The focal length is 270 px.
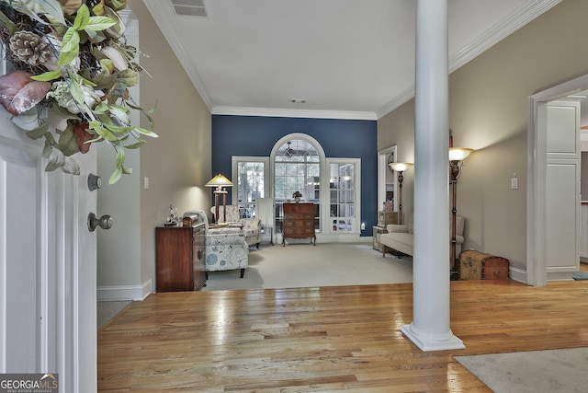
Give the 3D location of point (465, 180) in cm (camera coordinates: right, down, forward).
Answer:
(240, -22, 380)

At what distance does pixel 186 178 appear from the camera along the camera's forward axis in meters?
4.10

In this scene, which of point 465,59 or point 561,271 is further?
point 465,59

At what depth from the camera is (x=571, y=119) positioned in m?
3.27

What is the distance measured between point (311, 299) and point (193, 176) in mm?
3078

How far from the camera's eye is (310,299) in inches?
98.7

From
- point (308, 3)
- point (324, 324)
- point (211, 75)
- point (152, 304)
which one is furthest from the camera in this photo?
point (211, 75)

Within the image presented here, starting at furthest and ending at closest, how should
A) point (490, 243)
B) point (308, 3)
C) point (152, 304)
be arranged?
point (490, 243)
point (308, 3)
point (152, 304)

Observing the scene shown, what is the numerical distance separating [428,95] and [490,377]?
1679mm

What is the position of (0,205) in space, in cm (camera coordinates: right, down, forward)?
(-55, 2, 51)

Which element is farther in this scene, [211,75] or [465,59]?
[211,75]

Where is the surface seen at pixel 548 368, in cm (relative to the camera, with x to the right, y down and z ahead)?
(143, 96, 152)

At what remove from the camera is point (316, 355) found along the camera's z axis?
163cm

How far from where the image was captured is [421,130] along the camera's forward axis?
1818 mm

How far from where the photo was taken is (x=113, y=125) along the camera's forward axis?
0.59 m

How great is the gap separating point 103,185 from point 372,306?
8.73ft

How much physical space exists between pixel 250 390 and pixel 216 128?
579 centimetres

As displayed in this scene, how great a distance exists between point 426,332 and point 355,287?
108 cm

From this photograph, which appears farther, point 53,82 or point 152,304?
point 152,304

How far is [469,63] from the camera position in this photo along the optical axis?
3.73 meters

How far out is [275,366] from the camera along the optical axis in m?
1.53

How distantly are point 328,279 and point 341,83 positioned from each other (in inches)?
135

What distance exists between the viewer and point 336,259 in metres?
4.81
